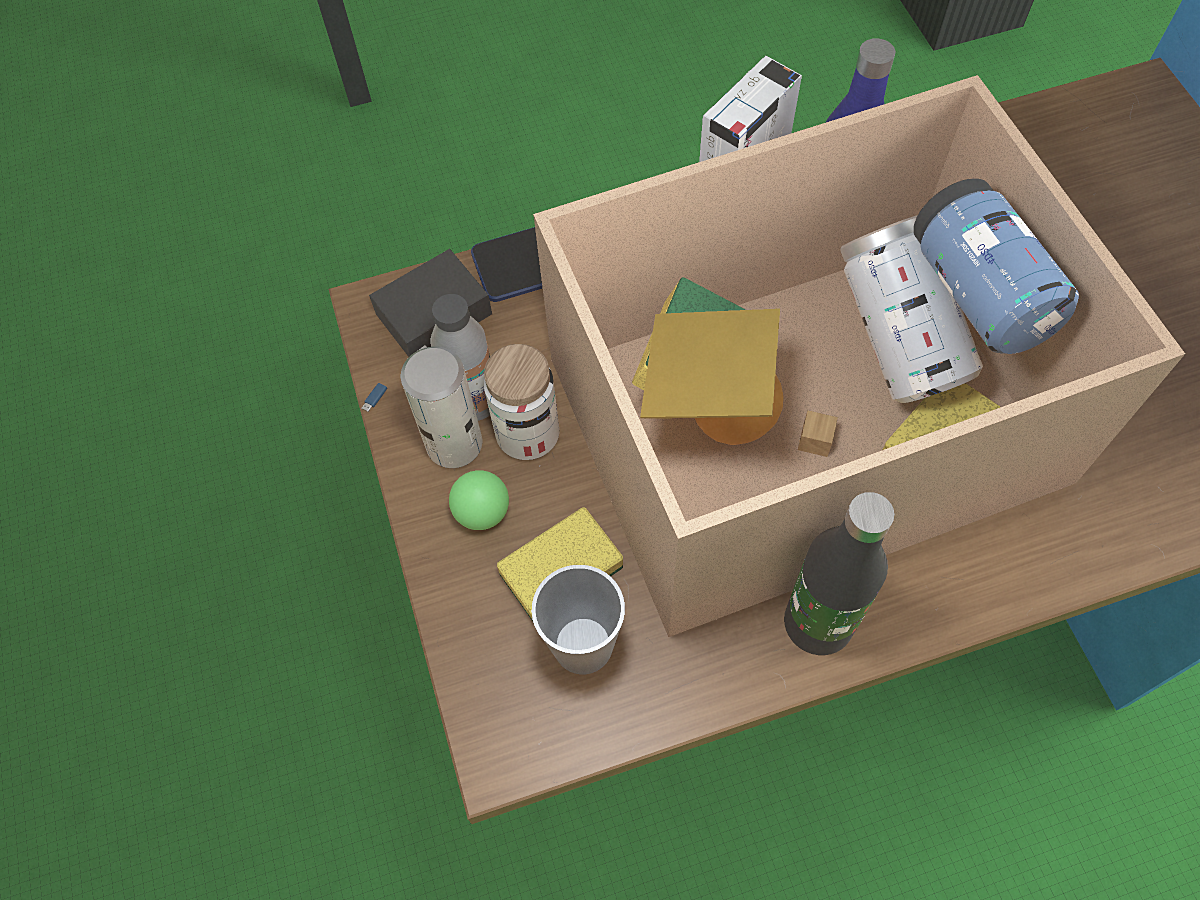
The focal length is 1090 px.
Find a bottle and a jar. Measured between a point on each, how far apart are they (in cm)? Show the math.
Bottle: at (840, 578), depth ~ 78.6 cm
Jar: at (521, 401), depth ~ 91.6 cm
Offset across the image ~ 27.5 cm
Depth offset = 91.6 - 78.6 = 13.0 cm
Distance = sqrt(offset across the image**2 + depth offset**2) = sqrt(27.5**2 + 13.0**2) = 30.4 cm
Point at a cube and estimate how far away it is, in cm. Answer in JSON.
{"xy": [817, 433], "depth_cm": 98.4}
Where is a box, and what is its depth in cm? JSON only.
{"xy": [418, 296], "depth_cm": 106.0}
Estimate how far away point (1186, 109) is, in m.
1.190
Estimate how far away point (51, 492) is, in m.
1.975
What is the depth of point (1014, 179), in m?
0.906
